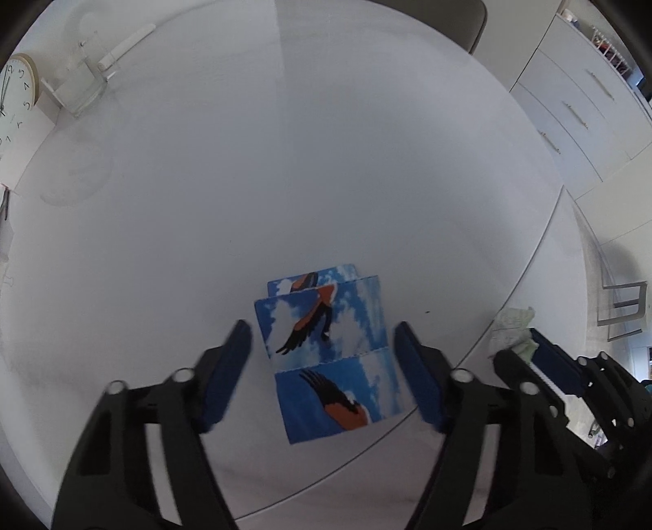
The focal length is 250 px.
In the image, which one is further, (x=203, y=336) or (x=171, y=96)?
(x=171, y=96)

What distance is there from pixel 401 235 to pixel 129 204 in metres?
0.204

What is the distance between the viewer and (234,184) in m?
0.154

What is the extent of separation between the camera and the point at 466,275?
0.454ft

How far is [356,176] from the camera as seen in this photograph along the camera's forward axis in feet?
0.505

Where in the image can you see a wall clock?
(16, 93)

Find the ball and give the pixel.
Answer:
(514,326)

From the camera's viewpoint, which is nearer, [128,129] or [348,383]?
[348,383]

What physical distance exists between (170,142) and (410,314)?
0.225 m

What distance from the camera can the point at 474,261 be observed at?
14.1cm

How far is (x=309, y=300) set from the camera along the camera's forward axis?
9.3 cm

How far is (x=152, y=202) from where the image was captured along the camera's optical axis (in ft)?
0.503

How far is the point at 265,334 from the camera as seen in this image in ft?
0.300

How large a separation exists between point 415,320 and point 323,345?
66 millimetres

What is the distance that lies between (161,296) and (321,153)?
5.58 inches

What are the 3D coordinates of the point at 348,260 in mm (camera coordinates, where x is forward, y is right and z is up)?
(142, 15, 3)

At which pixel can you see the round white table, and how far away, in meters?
(285, 163), 0.157 meters

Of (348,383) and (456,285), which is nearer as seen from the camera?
(348,383)

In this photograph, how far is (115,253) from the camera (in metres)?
0.145

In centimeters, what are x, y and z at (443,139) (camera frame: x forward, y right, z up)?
(16.3, 9.6, 9.9)

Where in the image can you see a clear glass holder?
[78, 89]
